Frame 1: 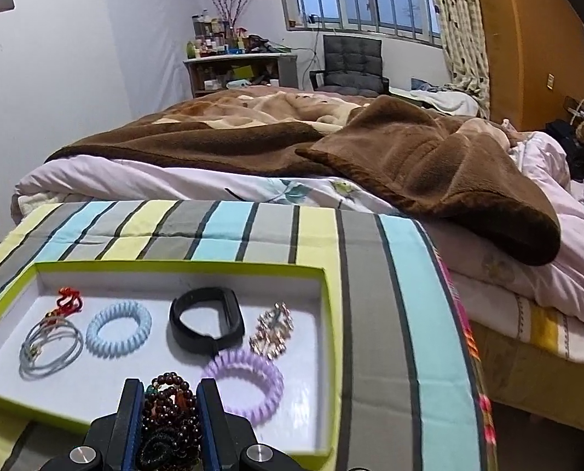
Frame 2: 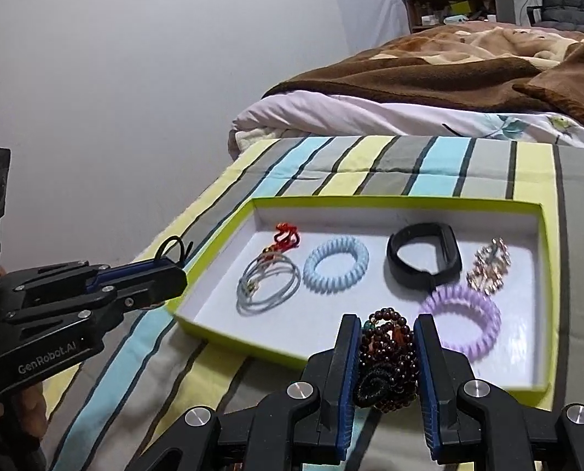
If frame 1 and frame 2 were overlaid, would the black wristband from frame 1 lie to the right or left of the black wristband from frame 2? left
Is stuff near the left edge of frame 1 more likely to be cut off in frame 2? no
